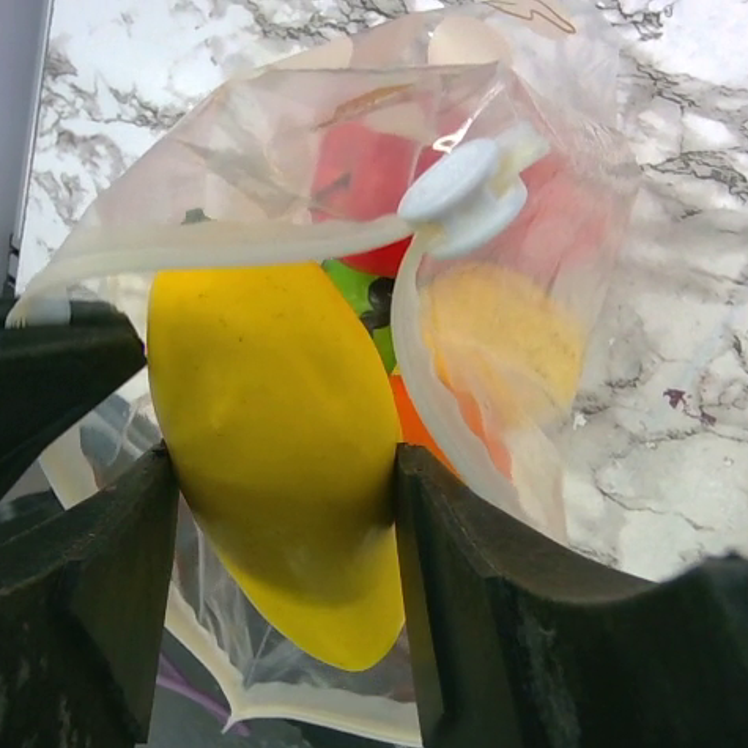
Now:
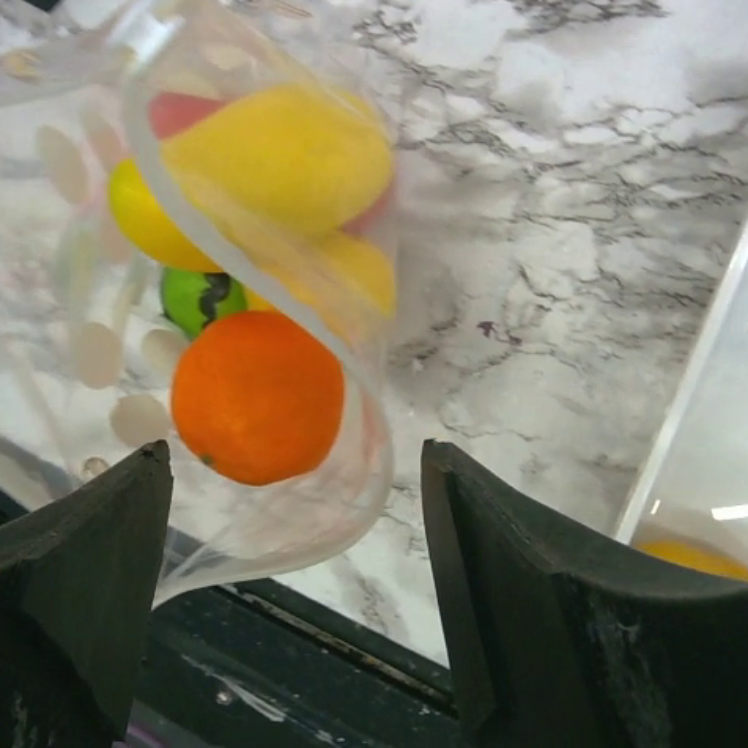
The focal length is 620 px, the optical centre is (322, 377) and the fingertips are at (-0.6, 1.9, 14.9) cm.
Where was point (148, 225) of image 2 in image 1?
[324, 304]
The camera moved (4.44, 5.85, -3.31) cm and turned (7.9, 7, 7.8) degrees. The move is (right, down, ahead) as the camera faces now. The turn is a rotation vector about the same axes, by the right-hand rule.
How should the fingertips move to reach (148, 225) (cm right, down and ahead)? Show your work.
In image 1: (324, 304)
Lens distortion: small
With the camera's turn undone = (324, 304) rotated by (-7.9, -7, -7.8) degrees = (244, 395)
Parallax in y = 395 - 225 = 170 px
Pixels from centre = 395 - 377 = 18 px
Depth = (focal length · move down - pixels from centre · move ahead) / parallax = (620 · 5.85 - 18 · (-3.31)) / 170 = (3627 - (-59.58)) / 170 = 3686.58 / 170 = 21.7 cm
Right of the camera = (x - centre x) · depth / focal length = (148 - 322) · 21.7 / 620 = -6.1 cm
Down from the camera = (y - centre y) · depth / focal length = (225 - 377) · 21.7 / 620 = -5.3 cm
From the fingertips = (right, down, depth) - fingertips = (-6.1, -5.3, 21.7) - (-0.6, 1.9, 14.9) = (-5.5, -7.2, 6.8) cm
Between the fingers? no
